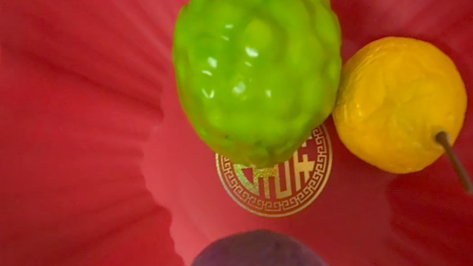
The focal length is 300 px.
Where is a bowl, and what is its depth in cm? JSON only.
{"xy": [86, 196], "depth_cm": 14.3}
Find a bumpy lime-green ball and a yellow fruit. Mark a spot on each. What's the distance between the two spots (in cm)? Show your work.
Bumpy lime-green ball: pixel (257, 60), depth ≈ 9.0 cm
Yellow fruit: pixel (401, 94), depth ≈ 10.4 cm
Difference in the image plane ≈ 5.1 cm
Depth difference = 10.4 - 9.0 = 1.4 cm
Distance = sqrt(difference in the image plane^2 + depth difference^2) = sqrt(5.1^2 + 1.4^2) = 5.3 cm
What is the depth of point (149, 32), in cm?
15.2
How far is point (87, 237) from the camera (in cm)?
13.8
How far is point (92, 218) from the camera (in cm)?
14.2
